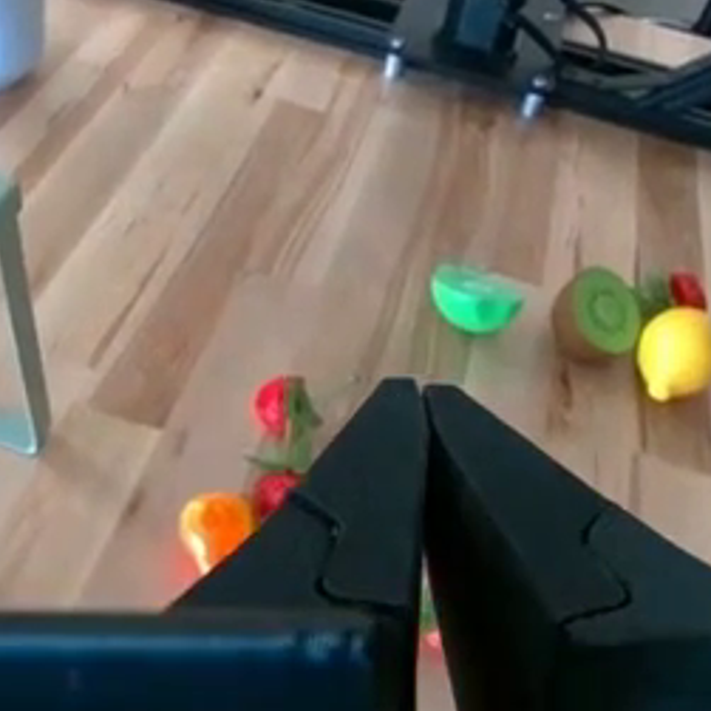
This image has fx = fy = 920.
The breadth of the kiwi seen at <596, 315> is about 5 centimeters.
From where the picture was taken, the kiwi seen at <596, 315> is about 48 centimeters away.
